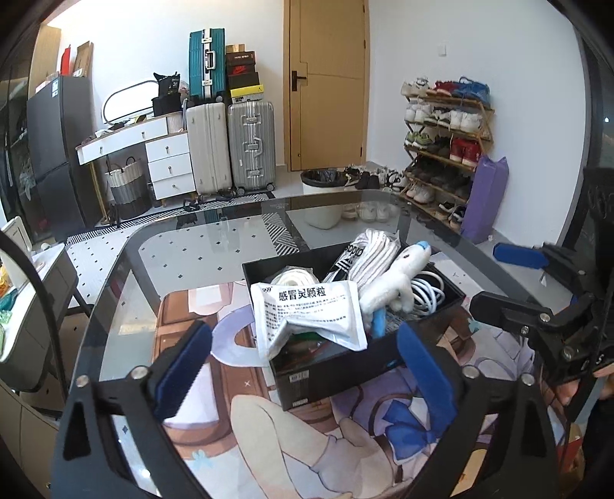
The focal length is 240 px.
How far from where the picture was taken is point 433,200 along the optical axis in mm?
1622

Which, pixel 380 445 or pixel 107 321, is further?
pixel 107 321

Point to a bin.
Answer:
[322, 188]

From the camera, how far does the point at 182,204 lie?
5.359ft

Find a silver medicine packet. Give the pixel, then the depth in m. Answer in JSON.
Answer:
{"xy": [310, 311], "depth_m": 0.162}

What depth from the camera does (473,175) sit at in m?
1.207

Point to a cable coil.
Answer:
(295, 276)

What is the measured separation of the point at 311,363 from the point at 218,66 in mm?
1888

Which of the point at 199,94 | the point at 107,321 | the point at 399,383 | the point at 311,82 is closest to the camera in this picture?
the point at 399,383

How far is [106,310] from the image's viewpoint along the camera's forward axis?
9.56 inches

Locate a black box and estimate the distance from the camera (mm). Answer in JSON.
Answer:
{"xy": [345, 369], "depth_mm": 149}

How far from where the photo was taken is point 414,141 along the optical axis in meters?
1.443

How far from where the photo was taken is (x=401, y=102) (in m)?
1.682

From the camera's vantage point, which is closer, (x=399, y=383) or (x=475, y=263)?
(x=399, y=383)

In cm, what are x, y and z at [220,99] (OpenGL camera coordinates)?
(-61.9, 113.5, -137.4)

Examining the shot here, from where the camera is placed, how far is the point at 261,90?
145.9cm

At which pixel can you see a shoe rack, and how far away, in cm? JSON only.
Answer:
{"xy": [444, 146], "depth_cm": 126.8}

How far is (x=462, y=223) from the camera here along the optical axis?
1.244m

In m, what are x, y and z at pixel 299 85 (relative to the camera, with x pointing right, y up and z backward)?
(-0.056, 1.599, -1.807)

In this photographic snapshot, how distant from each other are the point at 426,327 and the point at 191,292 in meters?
0.271

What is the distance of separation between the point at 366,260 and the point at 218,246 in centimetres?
28.6

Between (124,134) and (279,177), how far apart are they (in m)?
1.458
